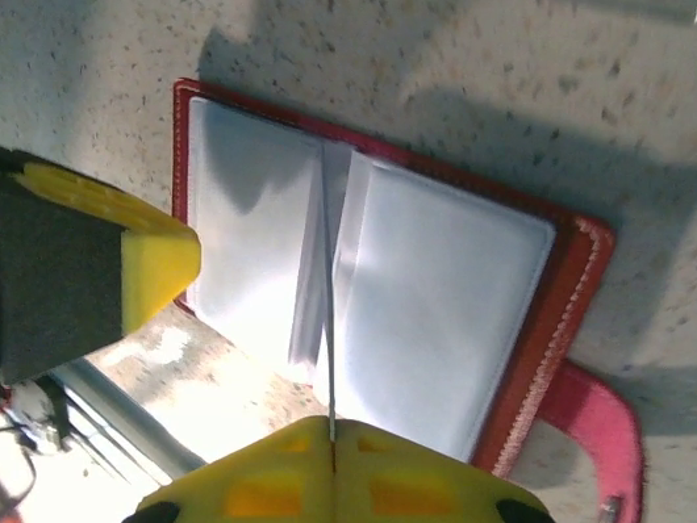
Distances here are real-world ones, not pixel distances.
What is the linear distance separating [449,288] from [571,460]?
0.063 m

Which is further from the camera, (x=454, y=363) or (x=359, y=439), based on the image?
(x=454, y=363)

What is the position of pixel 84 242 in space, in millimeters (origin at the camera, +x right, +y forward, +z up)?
(-75, 144, 5)

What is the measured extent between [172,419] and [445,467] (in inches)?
10.03

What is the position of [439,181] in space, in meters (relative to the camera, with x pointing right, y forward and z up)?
(0.025, 0.143, 0.022)

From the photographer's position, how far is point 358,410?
0.183 meters

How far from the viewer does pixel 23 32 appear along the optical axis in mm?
254

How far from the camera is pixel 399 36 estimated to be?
14.1 cm

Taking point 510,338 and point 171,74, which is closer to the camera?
point 510,338

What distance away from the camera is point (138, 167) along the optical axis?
9.12 inches

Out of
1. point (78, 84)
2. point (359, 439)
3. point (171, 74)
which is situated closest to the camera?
point (359, 439)

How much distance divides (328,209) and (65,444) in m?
0.371

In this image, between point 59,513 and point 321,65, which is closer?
point 321,65

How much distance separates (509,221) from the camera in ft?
0.437

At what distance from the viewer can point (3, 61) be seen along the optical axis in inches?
10.84

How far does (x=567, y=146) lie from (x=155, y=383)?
0.820 feet

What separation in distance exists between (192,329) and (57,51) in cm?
15.0

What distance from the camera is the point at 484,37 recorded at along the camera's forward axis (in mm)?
129

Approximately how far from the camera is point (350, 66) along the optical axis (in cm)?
15.3

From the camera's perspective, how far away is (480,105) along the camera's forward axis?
0.135 metres

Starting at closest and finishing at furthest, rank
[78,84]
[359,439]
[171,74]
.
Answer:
1. [359,439]
2. [171,74]
3. [78,84]

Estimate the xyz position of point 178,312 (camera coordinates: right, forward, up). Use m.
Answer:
(-0.084, 0.251, -0.025)

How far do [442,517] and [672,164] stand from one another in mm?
96
